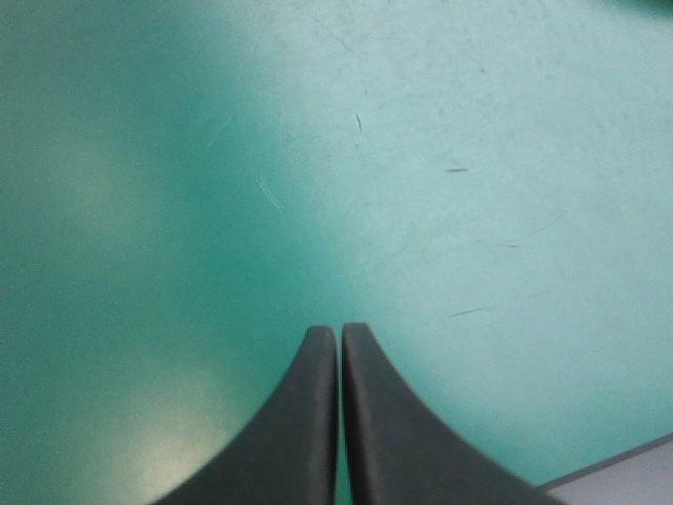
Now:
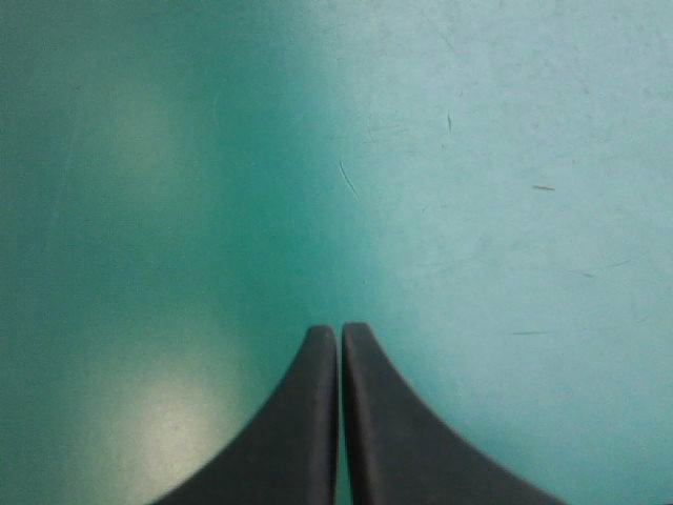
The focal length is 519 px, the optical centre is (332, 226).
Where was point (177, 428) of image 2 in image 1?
[137, 475]
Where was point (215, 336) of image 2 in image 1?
[161, 374]
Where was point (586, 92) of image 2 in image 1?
[482, 71]
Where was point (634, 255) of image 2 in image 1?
[551, 219]
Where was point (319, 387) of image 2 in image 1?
on the gripper
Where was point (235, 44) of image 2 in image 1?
[136, 79]
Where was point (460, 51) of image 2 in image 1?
[357, 50]
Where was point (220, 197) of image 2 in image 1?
[145, 233]
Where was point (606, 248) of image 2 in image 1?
[524, 218]
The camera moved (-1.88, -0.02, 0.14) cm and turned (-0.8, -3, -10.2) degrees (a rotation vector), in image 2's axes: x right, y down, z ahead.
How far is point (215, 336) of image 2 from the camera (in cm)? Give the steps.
Match in image 1: (161, 374)
Lens distortion: small
Corrected for the turn = (161, 374) rotated by (0.8, 3, 10.2) degrees = (169, 334)
Parallax in x = 169 - 215 = -46 px
Pixels from centre = 169 - 332 = -163 px
Depth = (focal length * move right - pixels from centre * move ahead) / parallax = (519 * (-1.88) - (-163) * 0.14) / (-46) = (-975.72 - (-22.82)) / (-46) = -952.9 / (-46) = 20.7 cm
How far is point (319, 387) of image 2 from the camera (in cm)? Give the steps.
Match in image 1: it moves with the camera, so can't triangulate
Estimated depth: about 8.8 cm
